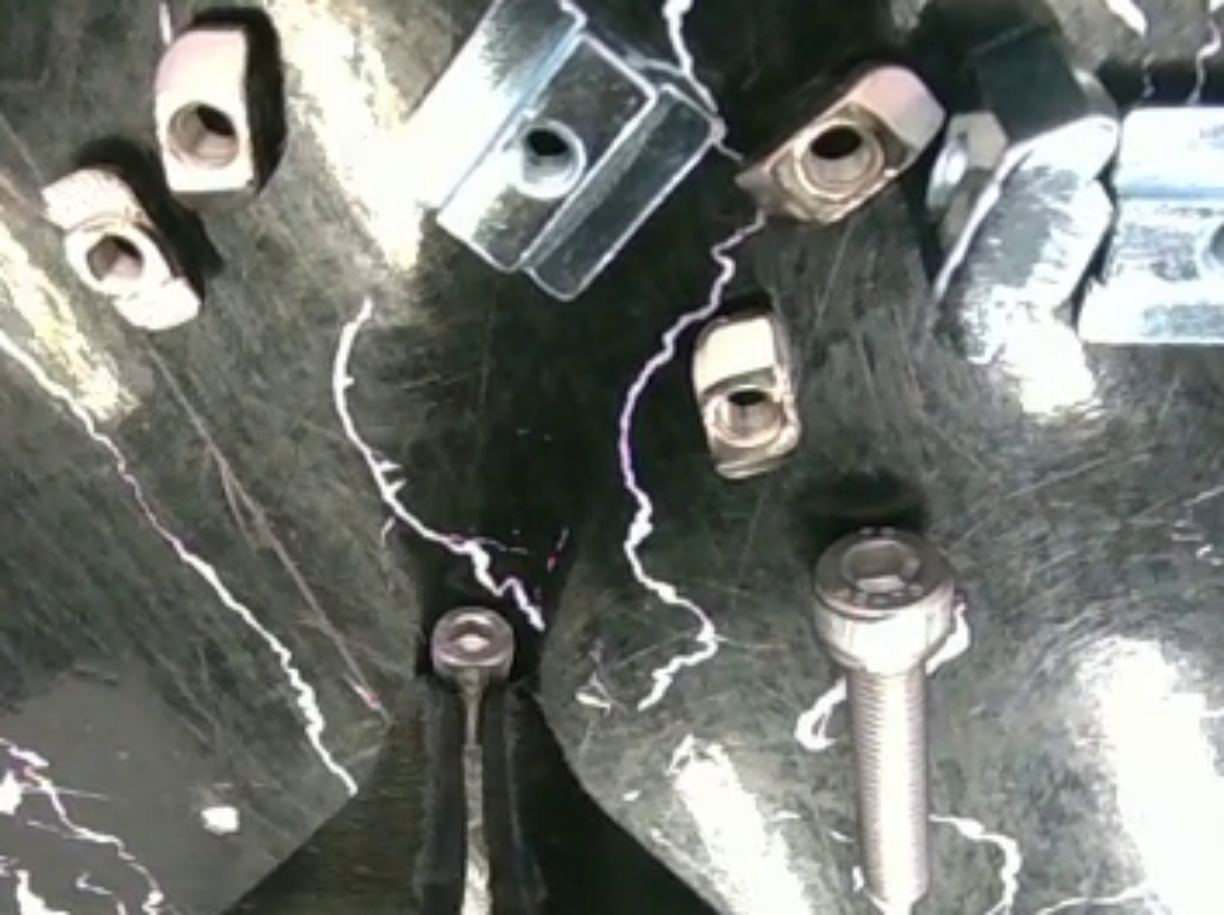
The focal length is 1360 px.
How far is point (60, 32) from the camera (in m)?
0.11
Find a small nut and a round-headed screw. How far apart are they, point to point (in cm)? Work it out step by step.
Small nut: at (743, 355), depth: about 11.6 cm
Round-headed screw: at (882, 594), depth: about 12.3 cm
Gap in the image plane: about 2.5 cm
Depth gap = 12.3 - 11.6 = 0.7 cm
Distance = sqrt(gap in the image plane^2 + depth gap^2) = sqrt(2.5^2 + 0.7^2) = 2.6 cm
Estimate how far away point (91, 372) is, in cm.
13.1
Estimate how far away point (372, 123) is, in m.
0.11
